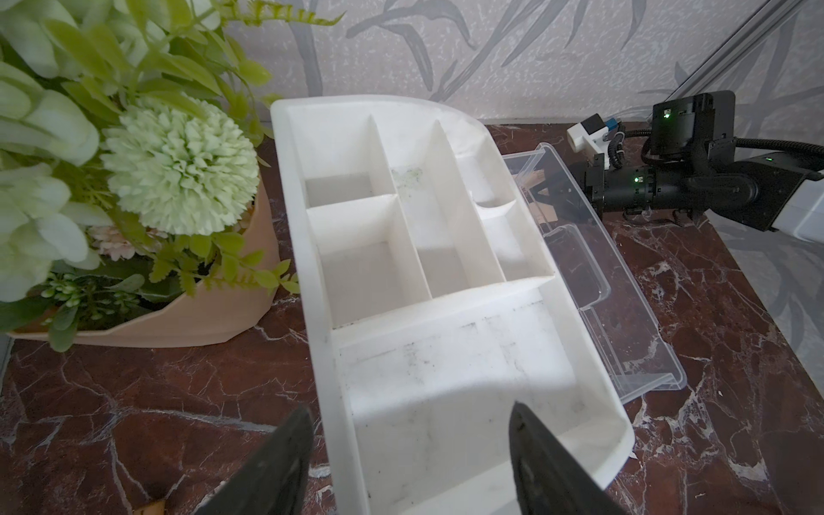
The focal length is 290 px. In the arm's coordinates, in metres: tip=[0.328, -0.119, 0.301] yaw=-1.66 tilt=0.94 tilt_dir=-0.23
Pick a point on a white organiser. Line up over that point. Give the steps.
White organiser: pixel (447, 329)
Where the gripper would land: (385, 414)
Error right in the picture: about 0.041 m
Error up in the picture: about 0.048 m
Picture right, in the arm's axes = (cos(yaw), sin(yaw)) = (cos(-1.66), sin(-1.66)) = (-0.089, -0.996)
Picture up, in the arm's axes = (-sin(yaw), cos(yaw)) = (0.996, -0.089)
Move = error right * picture right + error up * picture up = 0.041 * (-0.089, -0.996) + 0.048 * (0.996, -0.089) = (0.044, -0.045) m
New position = tip + move = (0.328, -0.119) + (0.044, -0.045) = (0.372, -0.164) m
Distance to move = sqrt(0.044^2 + (-0.045)^2) = 0.063 m
Lined up before the move (within 0.02 m)? 0.063 >= 0.02, so no
